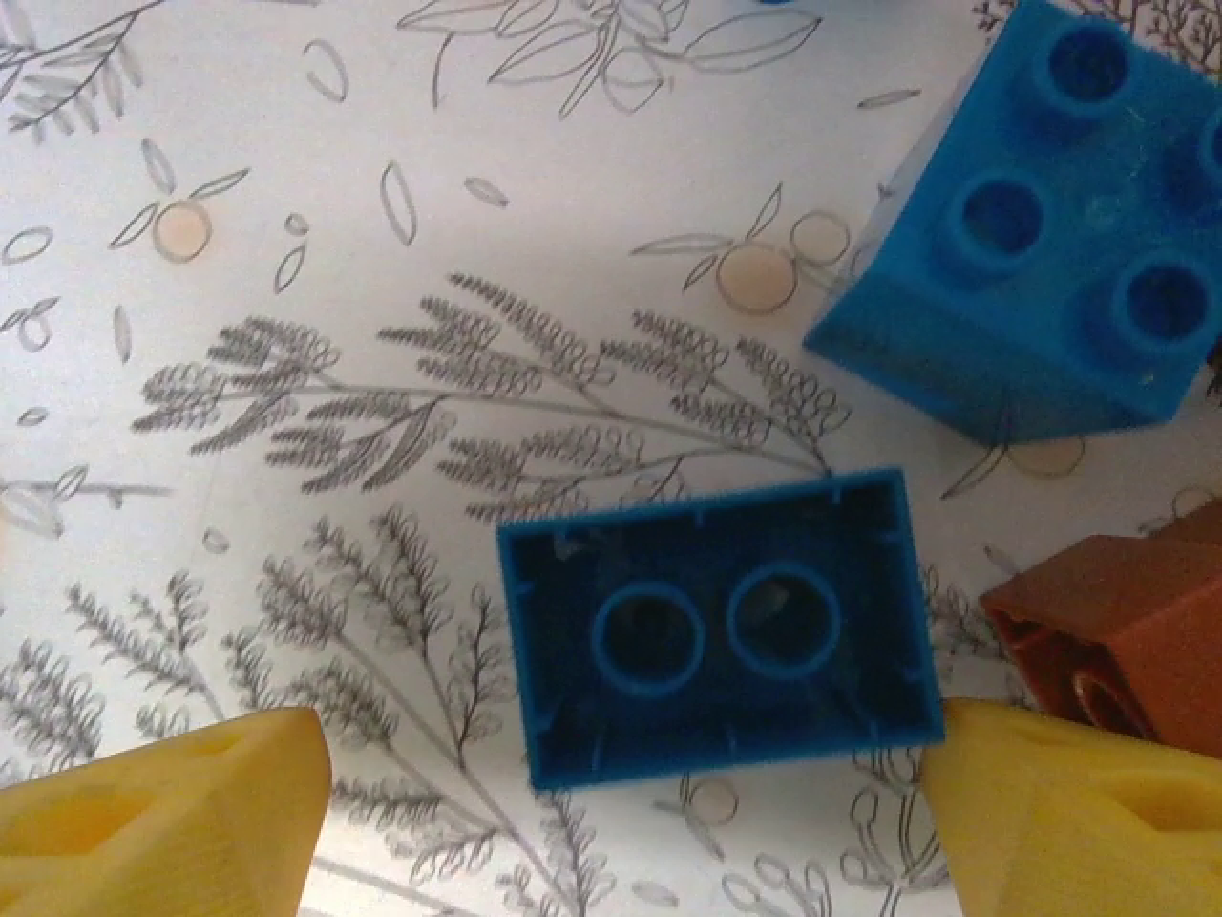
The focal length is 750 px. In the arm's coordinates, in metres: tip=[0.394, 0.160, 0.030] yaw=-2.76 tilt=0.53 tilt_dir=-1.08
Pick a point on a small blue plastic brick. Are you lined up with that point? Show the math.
Small blue plastic brick: at (732, 629)
Going straight down, the gripper lands at: (626, 742)
Offset right in the image ≈ 0.013 m
Offset up in the image ≈ 0.015 m
Image right, in the arm's axes = (cos(yaw), sin(yaw)) = (cos(-2.76), sin(-2.76)) = (-0.928, -0.372)
Image up, in the arm's axes = (-sin(yaw), cos(yaw)) = (0.372, -0.928)
Move = offset right × image right + offset up × image up = 0.013 × (-0.928, -0.372) + 0.015 × (0.372, -0.928) = (-0.006, -0.019) m
New position = tip + move = (0.394, 0.160) + (-0.006, -0.019) = (0.388, 0.141) m
Length of the move = √((-0.006)² + (-0.019)²) = 0.01992 m
Lined up (within 0.02 m)? 0.01992 < 0.02, so yes
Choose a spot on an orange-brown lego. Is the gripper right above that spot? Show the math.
Orange-brown lego: at (1110, 625)
Going straight down, the gripper lands at: (626, 742)
Offset right in the image ≈ 0.053 m
Offset up in the image ≈ 0.016 m
Image right, in the arm's axes = (cos(yaw), sin(yaw)) = (cos(-2.76), sin(-2.76)) = (-0.928, -0.372)
Image up, in the arm's axes = (-sin(yaw), cos(yaw)) = (0.372, -0.928)
Move = offset right × image right + offset up × image up = 0.053 × (-0.928, -0.372) + 0.016 × (0.372, -0.928) = (-0.043, -0.035) m
New position = tip + move = (0.394, 0.160) + (-0.043, -0.035) = (0.351, 0.125) m
Length of the move = √((-0.043)² + (-0.035)²) = 0.055 m
Lined up (within 0.02 m)? 0.055 ≥ 0.02, so no
